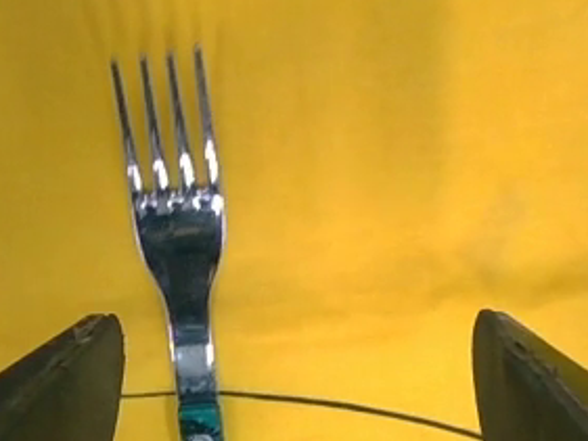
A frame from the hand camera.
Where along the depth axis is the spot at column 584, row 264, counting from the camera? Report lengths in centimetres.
23.7 centimetres.
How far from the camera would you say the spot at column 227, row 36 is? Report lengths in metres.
0.204 metres.
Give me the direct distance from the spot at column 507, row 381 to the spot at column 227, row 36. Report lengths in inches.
4.6 inches.
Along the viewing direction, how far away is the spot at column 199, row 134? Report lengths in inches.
8.3 inches.
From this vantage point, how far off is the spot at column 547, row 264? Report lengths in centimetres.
23.5 centimetres.
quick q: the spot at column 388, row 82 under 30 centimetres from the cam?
Yes.
